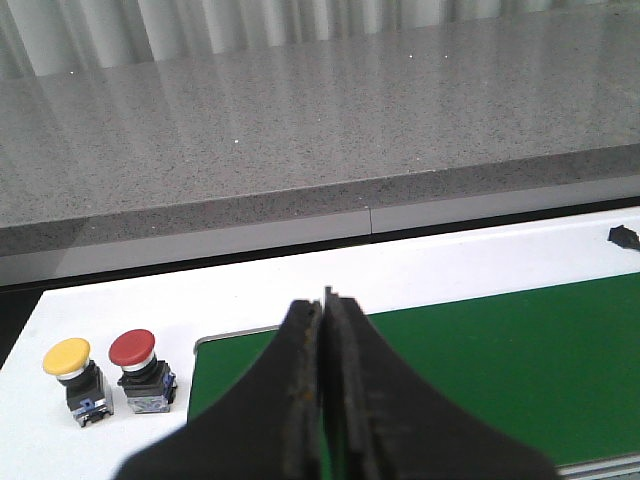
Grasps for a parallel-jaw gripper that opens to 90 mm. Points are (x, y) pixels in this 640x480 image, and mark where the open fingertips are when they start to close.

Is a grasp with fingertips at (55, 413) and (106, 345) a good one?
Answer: Yes

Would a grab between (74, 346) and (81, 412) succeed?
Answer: Yes

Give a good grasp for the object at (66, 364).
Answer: [[44, 397], [111, 356]]

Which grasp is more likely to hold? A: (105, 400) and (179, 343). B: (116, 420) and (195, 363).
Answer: A

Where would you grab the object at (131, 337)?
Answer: [[108, 385], [174, 350]]

